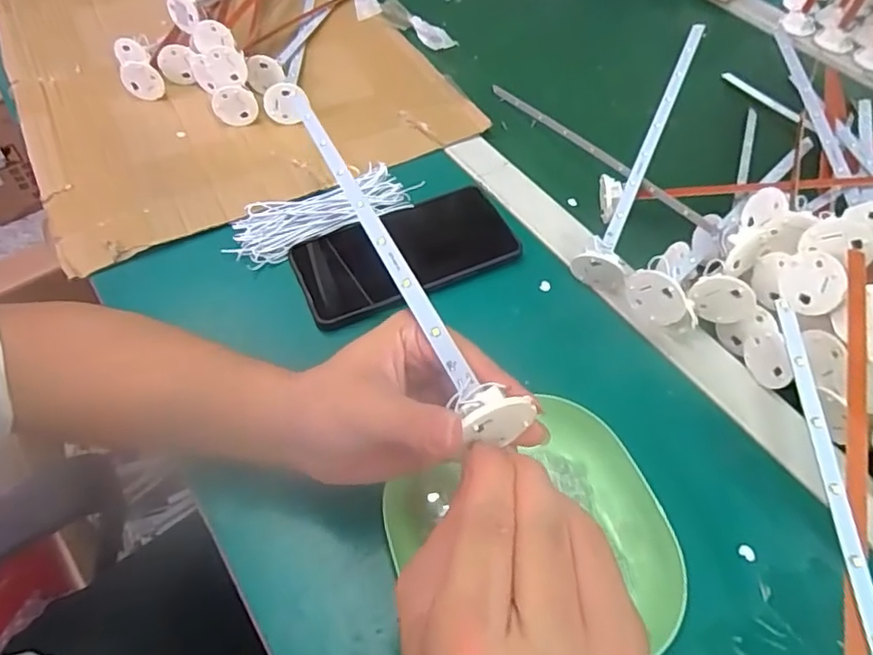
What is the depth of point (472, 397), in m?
0.317
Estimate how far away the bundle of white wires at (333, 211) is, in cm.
47.0
